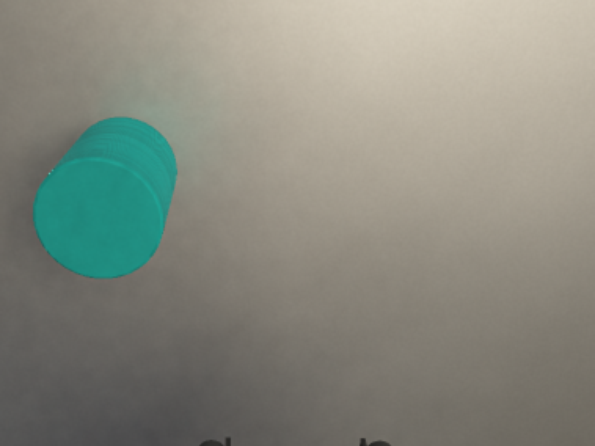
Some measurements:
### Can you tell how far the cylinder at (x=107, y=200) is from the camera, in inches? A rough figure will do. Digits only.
5

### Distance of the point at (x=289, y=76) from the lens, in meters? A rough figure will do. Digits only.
0.15

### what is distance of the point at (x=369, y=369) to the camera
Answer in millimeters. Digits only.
183

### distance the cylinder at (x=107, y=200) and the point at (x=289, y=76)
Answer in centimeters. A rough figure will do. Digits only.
5

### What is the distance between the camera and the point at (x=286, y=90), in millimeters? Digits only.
154

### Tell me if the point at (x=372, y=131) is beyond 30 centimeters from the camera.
no

